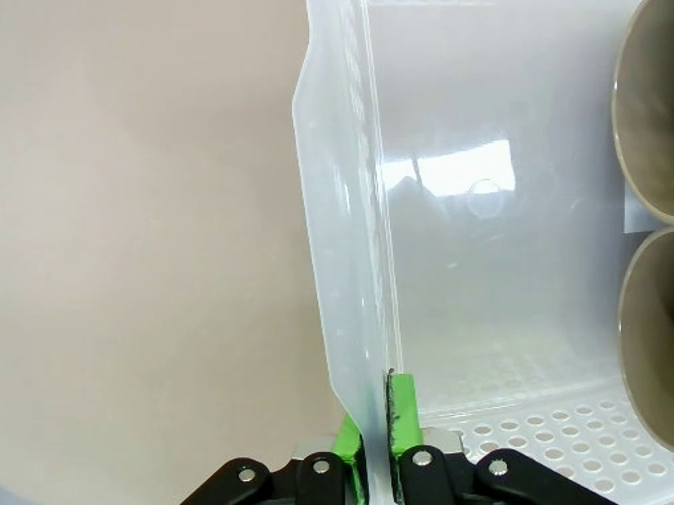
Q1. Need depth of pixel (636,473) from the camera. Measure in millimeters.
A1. 157 millimeters

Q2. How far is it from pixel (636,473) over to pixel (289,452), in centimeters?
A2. 19 centimeters

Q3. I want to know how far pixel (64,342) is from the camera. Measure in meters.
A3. 0.28 meters

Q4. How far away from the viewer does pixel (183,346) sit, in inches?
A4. 10 inches

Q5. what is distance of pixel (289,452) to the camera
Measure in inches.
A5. 11 inches

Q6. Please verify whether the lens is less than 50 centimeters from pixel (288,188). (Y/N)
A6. Y

